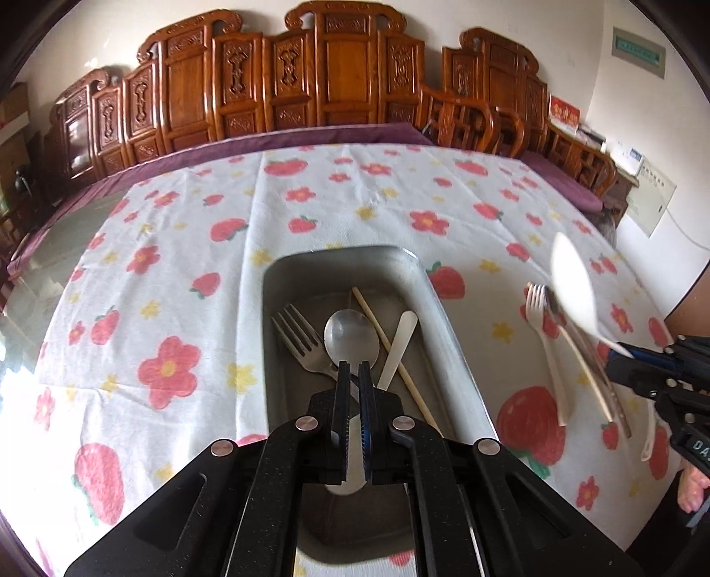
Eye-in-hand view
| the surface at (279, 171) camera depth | 16.6 inches |
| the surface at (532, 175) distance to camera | 21.2 inches |
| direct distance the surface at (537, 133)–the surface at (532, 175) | 39.4 inches |
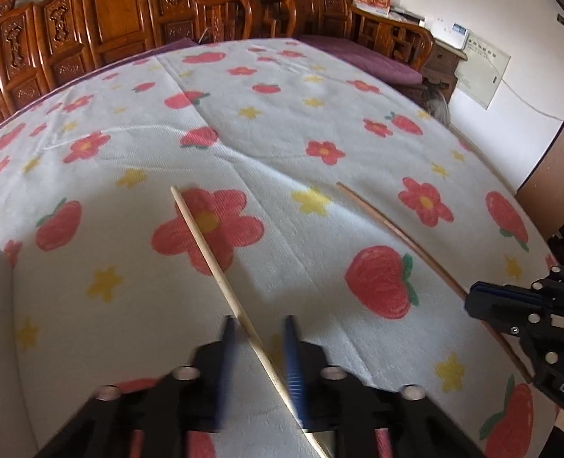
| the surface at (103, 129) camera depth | 8.9 inches |
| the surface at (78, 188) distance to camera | 6.8 inches |
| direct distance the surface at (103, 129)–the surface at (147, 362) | 10.0 inches |
